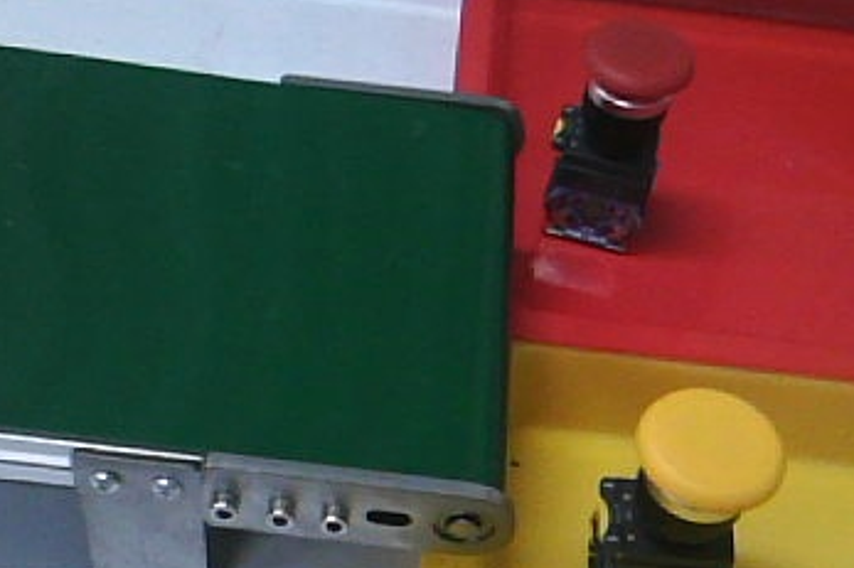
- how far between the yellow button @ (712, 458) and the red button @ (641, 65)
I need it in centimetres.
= 16.0
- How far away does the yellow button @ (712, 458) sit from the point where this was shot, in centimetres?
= 30.7
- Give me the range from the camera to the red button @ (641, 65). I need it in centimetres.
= 40.1
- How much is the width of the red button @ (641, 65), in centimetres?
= 3.5
